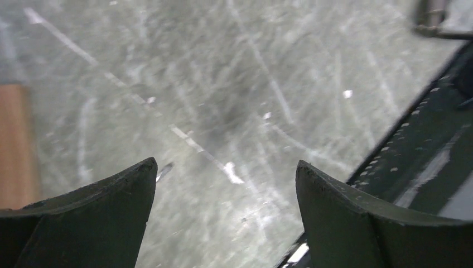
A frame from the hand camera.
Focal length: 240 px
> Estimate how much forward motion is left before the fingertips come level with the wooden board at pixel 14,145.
Around 8.1 cm
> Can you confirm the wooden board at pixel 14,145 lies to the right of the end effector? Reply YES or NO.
NO
